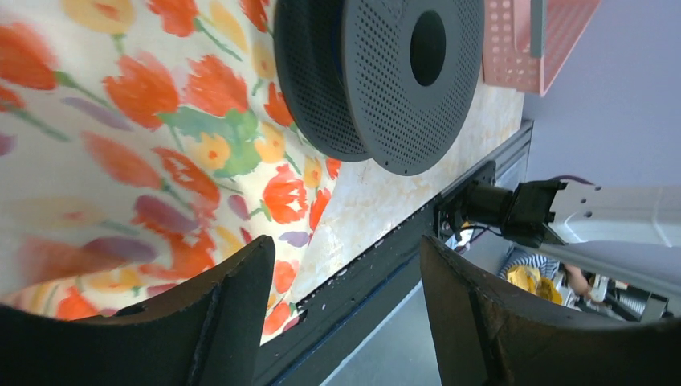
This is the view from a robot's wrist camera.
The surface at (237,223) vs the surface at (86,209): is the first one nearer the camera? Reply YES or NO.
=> NO
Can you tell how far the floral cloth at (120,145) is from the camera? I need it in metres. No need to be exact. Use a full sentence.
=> The camera is separated from the floral cloth at (120,145) by 0.15 metres.
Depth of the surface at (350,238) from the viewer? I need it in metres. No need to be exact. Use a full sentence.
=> Looking through the camera, the surface at (350,238) is about 0.37 metres away.
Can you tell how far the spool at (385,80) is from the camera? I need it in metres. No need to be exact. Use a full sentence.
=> The distance from the camera to the spool at (385,80) is 0.23 metres.
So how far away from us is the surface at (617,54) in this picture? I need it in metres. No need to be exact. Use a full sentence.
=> From the lens, the surface at (617,54) is about 0.60 metres away.
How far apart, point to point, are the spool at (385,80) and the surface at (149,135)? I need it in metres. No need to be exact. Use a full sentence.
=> The vector from the spool at (385,80) to the surface at (149,135) has a length of 0.15 metres.
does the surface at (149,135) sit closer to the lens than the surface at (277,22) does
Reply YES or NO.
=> YES
